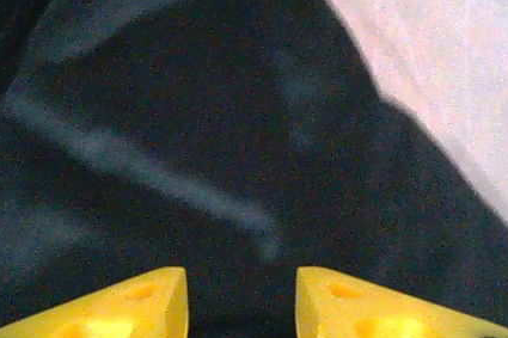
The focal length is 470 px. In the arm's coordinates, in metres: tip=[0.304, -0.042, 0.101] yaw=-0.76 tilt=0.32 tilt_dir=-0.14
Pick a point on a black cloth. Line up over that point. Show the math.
Black cloth: at (127, 92)
Where the gripper would land: (183, 161)
Gap right in the image ≈ -0.017 m
Gap up in the image ≈ 0.024 m
Image right, in the arm's axes = (cos(yaw), sin(yaw)) = (cos(-0.76), sin(-0.76)) = (0.725, -0.689)
Image up, in the arm's axes = (-sin(yaw), cos(yaw)) = (0.689, 0.725)
Move = gap right × image right + gap up × image up = -0.017 × (0.725, -0.689) + 0.024 × (0.689, 0.725) = (0.004, 0.029) m
New position = tip + move = (0.304, -0.042) + (0.004, 0.029) = (0.308, -0.013) m
Length of the move = √(0.004² + 0.029²) = 0.029 m
Already lined up (within 0.02 m)? 0.029 ≥ 0.02, so no
